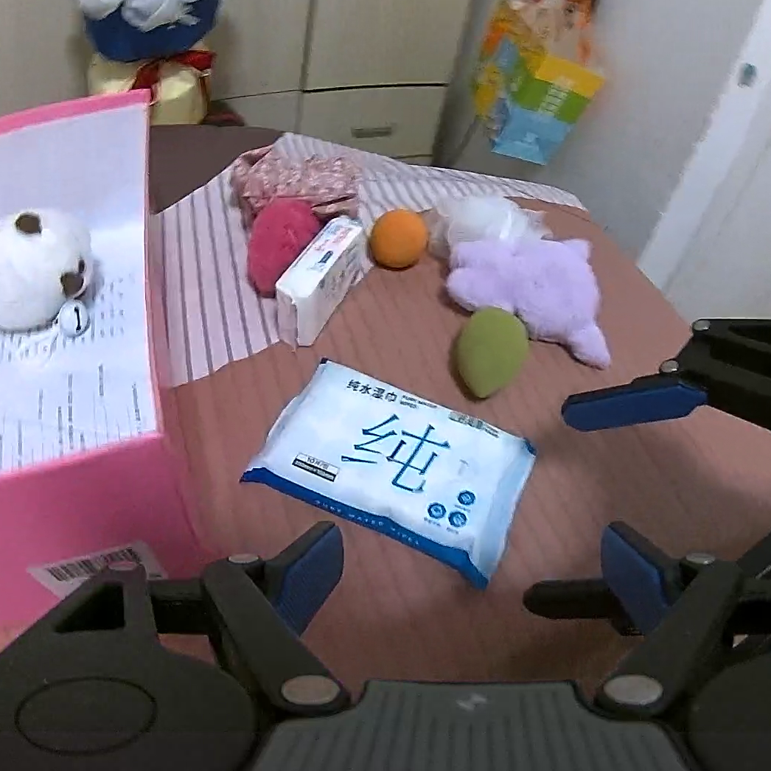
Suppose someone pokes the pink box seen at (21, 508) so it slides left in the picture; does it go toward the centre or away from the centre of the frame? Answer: away from the centre
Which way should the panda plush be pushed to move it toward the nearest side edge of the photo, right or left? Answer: left
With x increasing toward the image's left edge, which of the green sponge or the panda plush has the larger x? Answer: the panda plush
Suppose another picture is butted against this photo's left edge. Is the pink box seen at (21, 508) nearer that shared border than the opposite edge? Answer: yes
